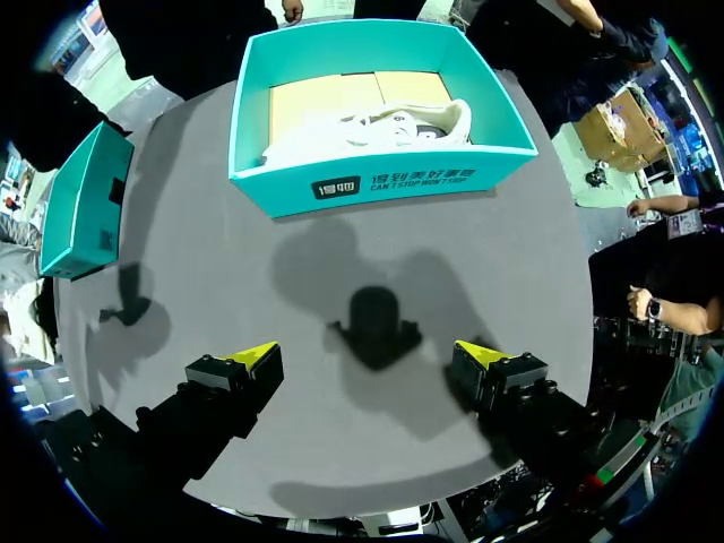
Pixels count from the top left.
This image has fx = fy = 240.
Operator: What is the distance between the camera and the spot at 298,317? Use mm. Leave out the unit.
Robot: 324
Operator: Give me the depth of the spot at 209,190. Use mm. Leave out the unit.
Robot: 335
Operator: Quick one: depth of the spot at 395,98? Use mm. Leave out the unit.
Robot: 371
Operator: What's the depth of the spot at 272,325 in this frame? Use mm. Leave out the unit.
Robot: 319
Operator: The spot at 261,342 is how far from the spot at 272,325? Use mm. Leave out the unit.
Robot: 32
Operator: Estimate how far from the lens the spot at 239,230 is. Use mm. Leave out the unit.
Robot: 332
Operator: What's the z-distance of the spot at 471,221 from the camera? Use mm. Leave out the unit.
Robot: 359
